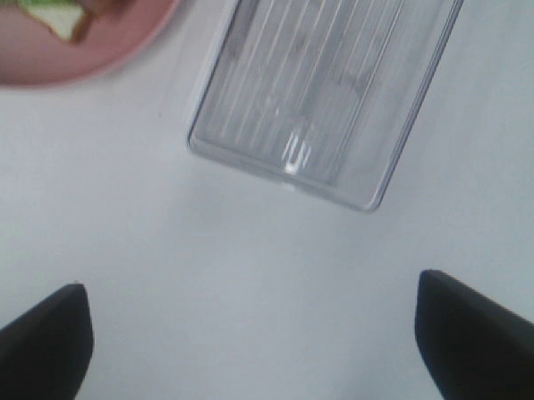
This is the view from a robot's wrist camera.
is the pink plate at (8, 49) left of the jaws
yes
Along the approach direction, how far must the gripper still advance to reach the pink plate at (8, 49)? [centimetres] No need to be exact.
19 centimetres
